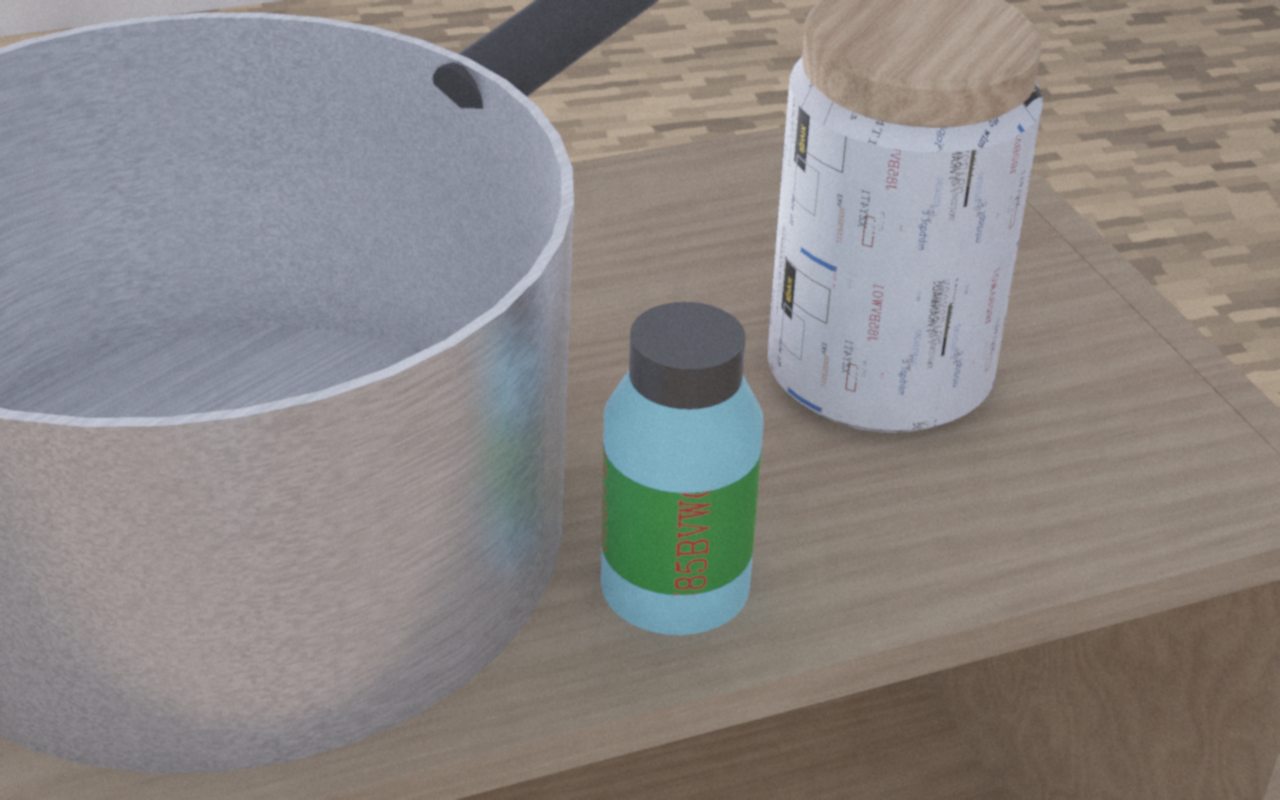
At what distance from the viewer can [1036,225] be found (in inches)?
27.79

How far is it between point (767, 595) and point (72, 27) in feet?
10.416

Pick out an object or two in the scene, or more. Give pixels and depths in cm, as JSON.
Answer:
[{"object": "jar", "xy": [902, 207], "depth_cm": 54.8}]

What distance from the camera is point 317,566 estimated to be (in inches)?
17.88

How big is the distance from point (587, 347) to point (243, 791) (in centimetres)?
21.1

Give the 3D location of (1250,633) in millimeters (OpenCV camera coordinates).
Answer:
(203, 78, 636)

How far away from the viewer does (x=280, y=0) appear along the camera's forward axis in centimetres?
355.5

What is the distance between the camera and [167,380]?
2.005 feet

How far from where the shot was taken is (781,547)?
56.2 centimetres

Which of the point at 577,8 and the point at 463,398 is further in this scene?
the point at 577,8

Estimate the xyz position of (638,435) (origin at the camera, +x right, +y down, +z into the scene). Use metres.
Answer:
(0.000, 0.009, 0.497)

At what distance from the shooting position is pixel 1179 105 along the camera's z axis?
332.4cm

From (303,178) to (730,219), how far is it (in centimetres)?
17.2

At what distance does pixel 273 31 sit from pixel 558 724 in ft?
0.740

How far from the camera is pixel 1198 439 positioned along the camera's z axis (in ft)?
1.992

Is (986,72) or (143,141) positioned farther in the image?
(143,141)

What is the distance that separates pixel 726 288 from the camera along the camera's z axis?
26.30 inches

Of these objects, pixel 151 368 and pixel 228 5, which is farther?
pixel 228 5
